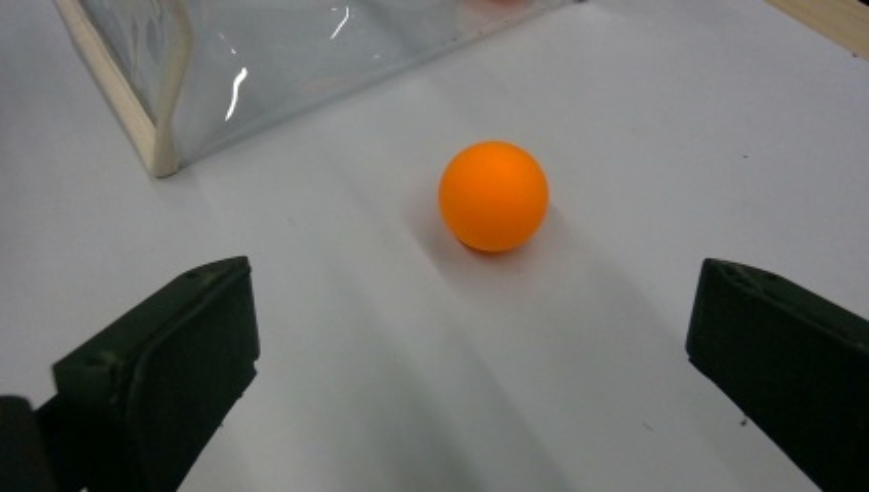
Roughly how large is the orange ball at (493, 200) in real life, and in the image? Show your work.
Real size ≈ 3.8 cm
Edges: (493, 142), (493, 251)
Size in pixels = 251 - 142 = 109 px
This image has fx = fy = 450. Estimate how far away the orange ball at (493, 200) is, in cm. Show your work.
Distance from the camera = focal length * real size / size in pixels = 450 * 3.8 / 109 = 15.7 cm
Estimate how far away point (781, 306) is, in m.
0.069
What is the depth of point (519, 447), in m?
0.139
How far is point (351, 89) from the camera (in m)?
0.214
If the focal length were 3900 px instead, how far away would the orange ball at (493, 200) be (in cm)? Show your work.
Distance from the camera = focal length * real size / size in pixels = 3900 * 3.8 / 109 = 136.0 cm
